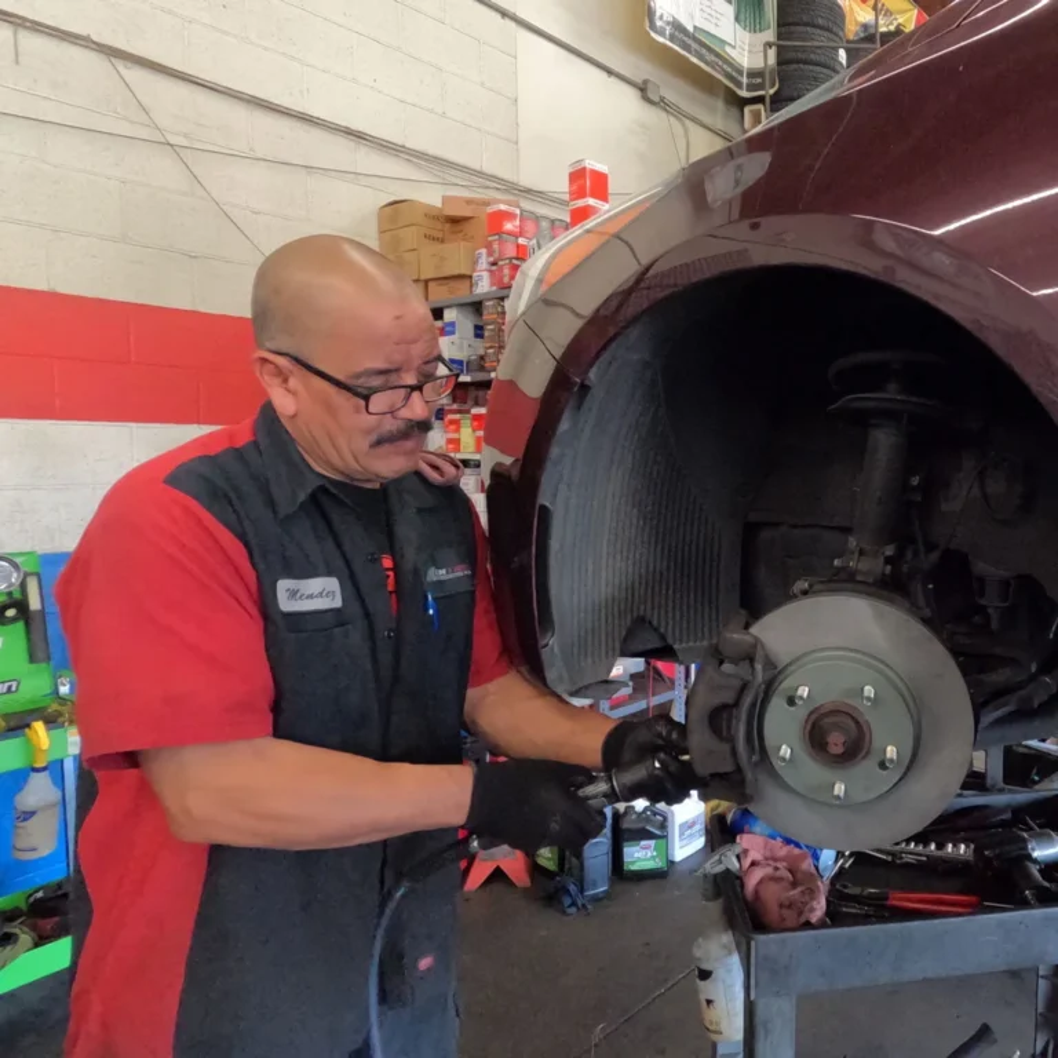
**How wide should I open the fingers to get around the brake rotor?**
0.8 ft

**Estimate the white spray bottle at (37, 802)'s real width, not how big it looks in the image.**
0.3 ft

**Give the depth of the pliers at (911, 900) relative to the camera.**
5.6 ft

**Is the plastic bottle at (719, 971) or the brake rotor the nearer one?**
The brake rotor

